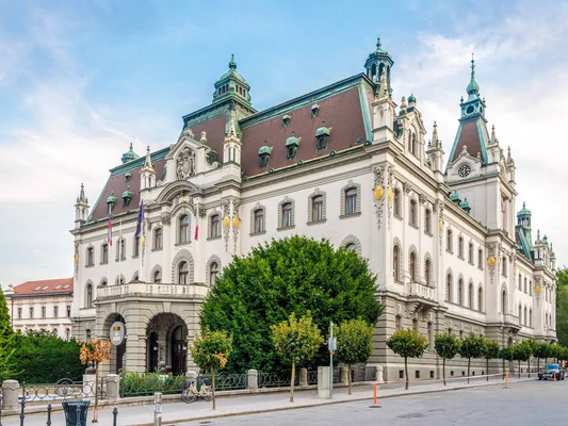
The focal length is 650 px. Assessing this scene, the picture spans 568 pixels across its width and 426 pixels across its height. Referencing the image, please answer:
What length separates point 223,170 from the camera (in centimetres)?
4946

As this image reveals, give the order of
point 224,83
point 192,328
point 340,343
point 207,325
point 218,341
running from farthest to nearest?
point 224,83, point 192,328, point 207,325, point 340,343, point 218,341

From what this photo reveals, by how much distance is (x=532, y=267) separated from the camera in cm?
7920

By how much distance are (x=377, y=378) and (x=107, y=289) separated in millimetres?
20516

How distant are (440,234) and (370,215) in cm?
916

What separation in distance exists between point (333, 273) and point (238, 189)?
14.9 metres

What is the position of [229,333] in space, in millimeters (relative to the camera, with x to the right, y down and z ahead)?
(-2944, 6549, 35180)

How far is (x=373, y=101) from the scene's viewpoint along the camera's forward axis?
45.6 metres

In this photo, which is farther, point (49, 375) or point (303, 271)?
point (49, 375)

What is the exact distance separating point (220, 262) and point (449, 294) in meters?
18.1

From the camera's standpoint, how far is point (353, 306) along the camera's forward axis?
35.9 metres

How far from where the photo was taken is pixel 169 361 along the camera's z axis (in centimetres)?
4901

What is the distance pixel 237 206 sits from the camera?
48835 mm

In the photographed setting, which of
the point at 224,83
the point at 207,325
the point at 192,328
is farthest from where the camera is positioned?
the point at 224,83

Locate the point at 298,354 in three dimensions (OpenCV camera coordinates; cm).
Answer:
(65, 615, 2830)

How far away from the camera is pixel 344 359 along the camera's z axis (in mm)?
31367

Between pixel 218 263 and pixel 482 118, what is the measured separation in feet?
112

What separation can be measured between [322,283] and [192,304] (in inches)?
515

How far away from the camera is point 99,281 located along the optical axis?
61738mm

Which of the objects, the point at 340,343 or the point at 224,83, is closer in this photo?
the point at 340,343

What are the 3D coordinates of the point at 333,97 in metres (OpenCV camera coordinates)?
(3.55, -8.38, 47.07)

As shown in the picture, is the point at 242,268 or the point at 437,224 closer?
the point at 242,268

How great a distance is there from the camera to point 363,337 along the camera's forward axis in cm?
3190
